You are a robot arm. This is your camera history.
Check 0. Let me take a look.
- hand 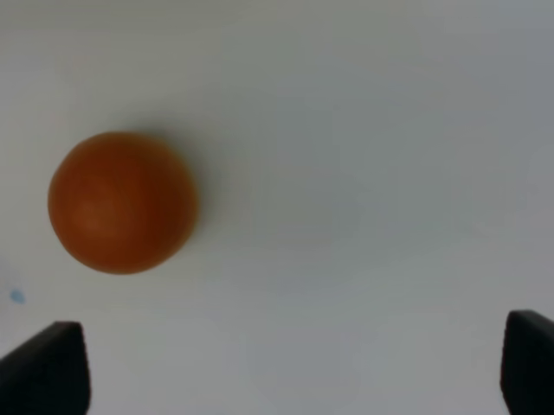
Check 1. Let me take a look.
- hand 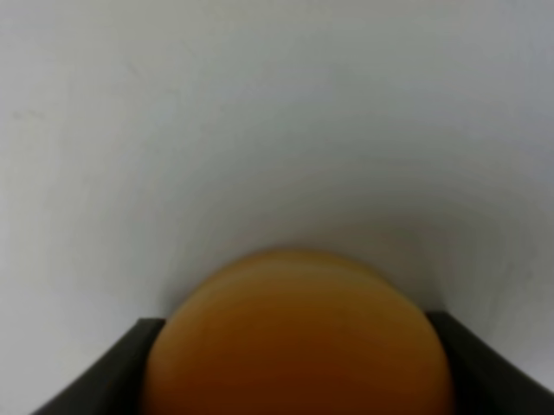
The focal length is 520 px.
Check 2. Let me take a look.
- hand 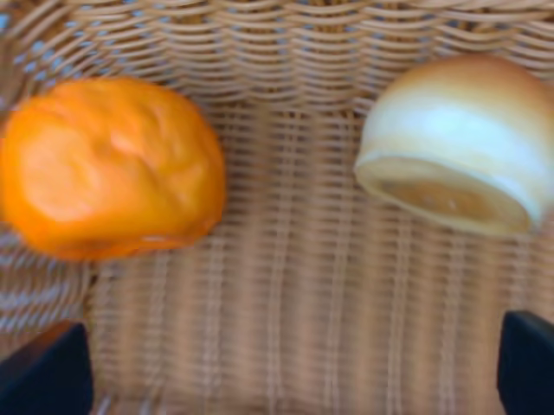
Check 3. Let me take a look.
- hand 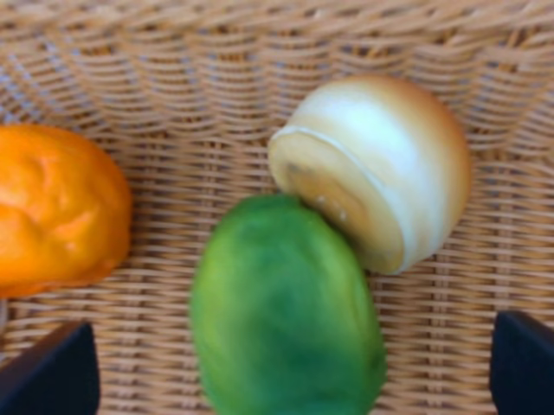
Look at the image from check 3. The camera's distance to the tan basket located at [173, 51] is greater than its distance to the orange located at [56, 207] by 3 cm.
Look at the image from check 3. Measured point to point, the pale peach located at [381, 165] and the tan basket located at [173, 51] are 9 cm apart.
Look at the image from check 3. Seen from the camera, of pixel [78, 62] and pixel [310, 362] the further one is pixel [78, 62].
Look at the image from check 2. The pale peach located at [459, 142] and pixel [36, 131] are 13 cm apart.
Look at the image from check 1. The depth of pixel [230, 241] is 12 cm.
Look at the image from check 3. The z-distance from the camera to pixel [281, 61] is 19 cm.
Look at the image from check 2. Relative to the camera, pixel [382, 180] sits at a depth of 19 cm.
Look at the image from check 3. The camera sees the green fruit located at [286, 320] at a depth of 16 cm.
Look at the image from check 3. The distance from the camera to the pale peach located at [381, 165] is 16 cm.
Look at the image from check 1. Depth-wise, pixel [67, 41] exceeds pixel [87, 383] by 2 cm.
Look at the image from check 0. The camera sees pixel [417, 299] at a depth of 28 cm.
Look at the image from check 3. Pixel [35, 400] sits 9 cm from the camera.
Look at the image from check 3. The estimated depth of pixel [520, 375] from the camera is 11 cm.
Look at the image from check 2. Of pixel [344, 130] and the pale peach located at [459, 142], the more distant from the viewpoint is pixel [344, 130].
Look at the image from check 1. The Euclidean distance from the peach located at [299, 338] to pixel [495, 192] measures 6 cm.
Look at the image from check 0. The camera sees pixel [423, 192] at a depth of 28 cm.
